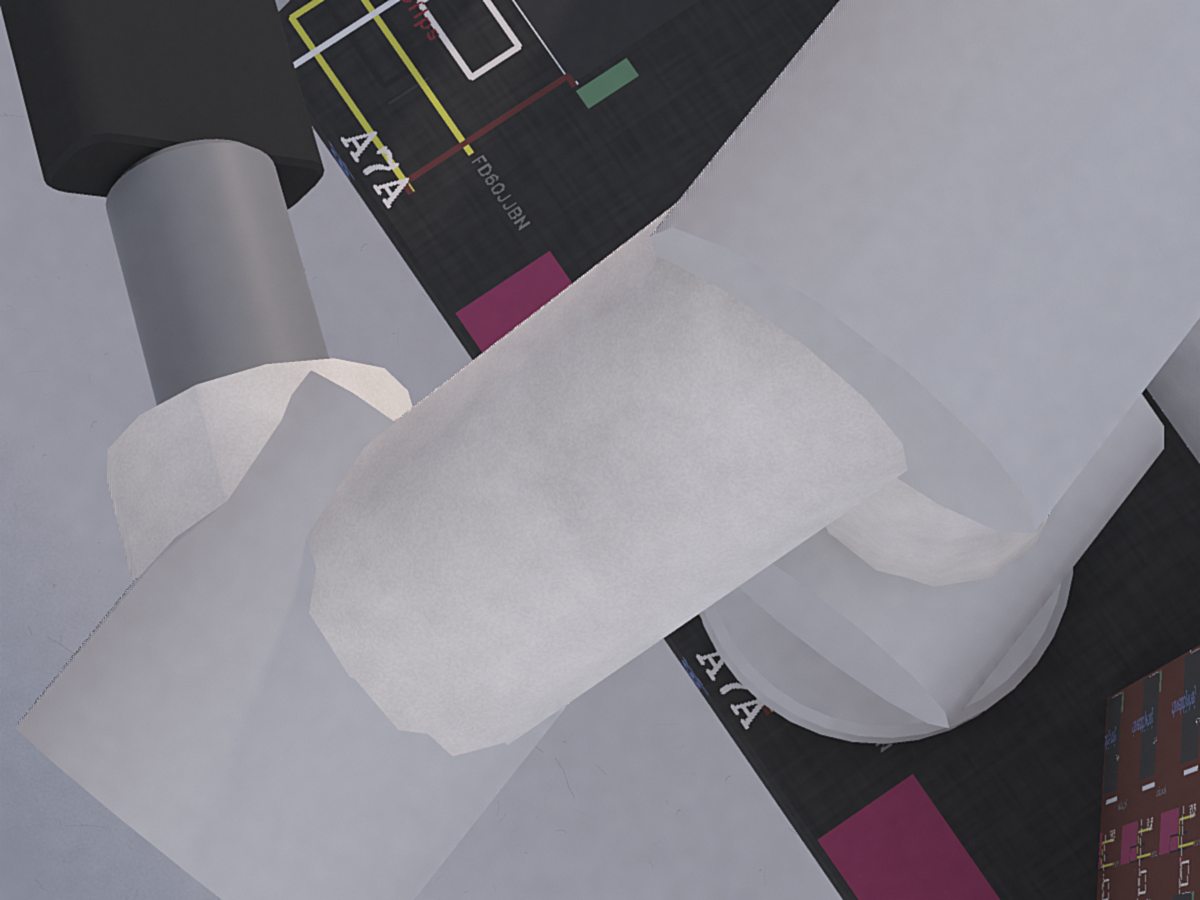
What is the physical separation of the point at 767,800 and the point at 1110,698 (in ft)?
2.47

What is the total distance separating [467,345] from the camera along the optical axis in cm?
124.4

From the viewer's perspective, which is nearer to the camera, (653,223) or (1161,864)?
(653,223)

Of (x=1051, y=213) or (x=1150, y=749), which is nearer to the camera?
(x=1051, y=213)

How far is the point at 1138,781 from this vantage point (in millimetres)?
1129

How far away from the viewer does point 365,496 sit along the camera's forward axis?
776 millimetres

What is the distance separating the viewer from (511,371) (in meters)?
0.76

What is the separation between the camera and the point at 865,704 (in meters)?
1.18

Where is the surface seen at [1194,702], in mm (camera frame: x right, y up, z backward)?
(189, -80, -1035)

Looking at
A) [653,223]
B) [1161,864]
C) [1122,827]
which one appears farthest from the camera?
[1122,827]

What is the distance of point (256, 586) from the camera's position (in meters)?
0.79

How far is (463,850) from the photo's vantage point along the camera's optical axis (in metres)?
1.94

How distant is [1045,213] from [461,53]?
610mm

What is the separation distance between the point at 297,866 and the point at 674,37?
553mm

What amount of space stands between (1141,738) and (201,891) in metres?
0.92

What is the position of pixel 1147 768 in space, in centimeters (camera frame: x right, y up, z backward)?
(18.8, -10.9, -111.3)

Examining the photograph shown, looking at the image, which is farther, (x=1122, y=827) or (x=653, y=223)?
(x=1122, y=827)

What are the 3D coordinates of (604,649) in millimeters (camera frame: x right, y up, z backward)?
(1, -47, -769)

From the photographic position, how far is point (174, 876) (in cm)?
193.4

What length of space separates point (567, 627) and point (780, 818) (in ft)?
3.94

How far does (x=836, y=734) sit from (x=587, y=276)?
0.47 meters

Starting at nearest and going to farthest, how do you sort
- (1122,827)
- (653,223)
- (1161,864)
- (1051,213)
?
1. (1051,213)
2. (653,223)
3. (1161,864)
4. (1122,827)

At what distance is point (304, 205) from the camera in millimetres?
2004
